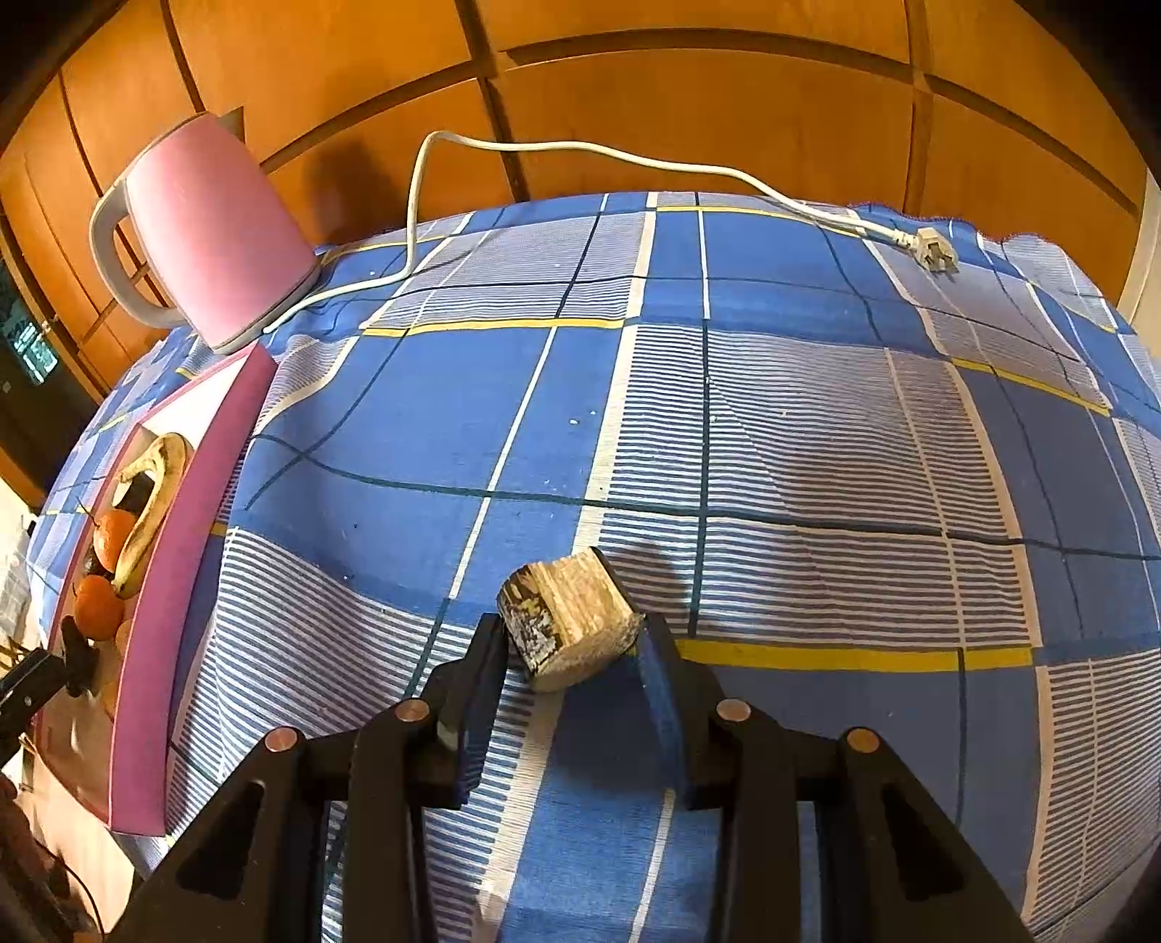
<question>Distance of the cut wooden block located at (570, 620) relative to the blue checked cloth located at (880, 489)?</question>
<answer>0.119 m</answer>
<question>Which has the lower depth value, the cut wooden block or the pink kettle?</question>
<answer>The cut wooden block</answer>
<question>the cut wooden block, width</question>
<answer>0.030 m</answer>
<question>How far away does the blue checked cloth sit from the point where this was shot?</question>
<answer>0.132 m</answer>
